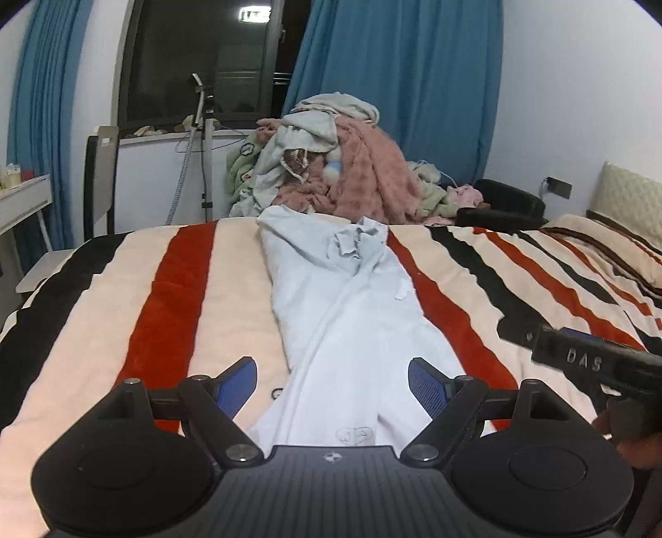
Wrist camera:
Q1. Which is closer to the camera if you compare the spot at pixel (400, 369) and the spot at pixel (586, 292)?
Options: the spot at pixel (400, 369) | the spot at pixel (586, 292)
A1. the spot at pixel (400, 369)

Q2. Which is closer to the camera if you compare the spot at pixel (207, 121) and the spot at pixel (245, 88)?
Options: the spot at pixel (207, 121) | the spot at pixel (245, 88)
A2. the spot at pixel (207, 121)

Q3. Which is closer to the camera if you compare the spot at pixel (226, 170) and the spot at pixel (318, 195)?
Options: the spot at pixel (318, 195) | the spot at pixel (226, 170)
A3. the spot at pixel (318, 195)

